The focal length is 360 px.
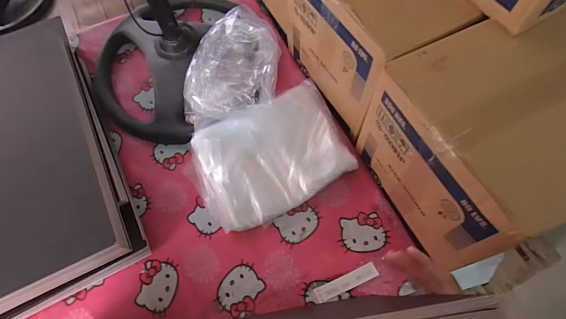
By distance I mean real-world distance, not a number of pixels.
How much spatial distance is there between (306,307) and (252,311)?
0.092 m

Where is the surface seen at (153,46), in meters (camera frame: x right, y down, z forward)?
(-0.276, -0.241, 0.749)

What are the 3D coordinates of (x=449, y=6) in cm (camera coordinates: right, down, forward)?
(26.6, -24.4, 57.5)

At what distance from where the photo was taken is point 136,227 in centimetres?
63.3

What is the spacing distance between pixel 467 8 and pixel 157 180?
0.624m

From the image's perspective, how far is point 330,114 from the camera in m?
0.758

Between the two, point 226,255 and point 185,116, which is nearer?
point 226,255

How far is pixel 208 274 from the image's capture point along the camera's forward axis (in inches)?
25.13

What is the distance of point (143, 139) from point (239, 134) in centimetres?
21.2

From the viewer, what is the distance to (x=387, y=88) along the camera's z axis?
0.511 metres

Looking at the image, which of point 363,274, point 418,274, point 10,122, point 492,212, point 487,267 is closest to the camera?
point 418,274

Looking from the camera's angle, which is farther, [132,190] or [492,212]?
[132,190]

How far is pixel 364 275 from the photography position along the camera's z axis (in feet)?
2.060

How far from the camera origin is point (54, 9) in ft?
4.420

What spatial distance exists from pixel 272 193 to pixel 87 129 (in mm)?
371

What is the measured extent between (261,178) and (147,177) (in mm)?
234

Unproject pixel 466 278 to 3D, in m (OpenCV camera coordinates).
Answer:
(0.523, 0.341, 1.040)

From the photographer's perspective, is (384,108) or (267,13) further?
(267,13)

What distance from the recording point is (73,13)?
4.413 feet

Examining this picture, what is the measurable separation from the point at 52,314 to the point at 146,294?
0.165 meters

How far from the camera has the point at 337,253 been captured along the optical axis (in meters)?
0.651

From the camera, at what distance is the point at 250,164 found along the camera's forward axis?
2.303 feet

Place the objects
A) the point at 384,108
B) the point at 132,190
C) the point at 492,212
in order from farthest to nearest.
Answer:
the point at 132,190
the point at 384,108
the point at 492,212
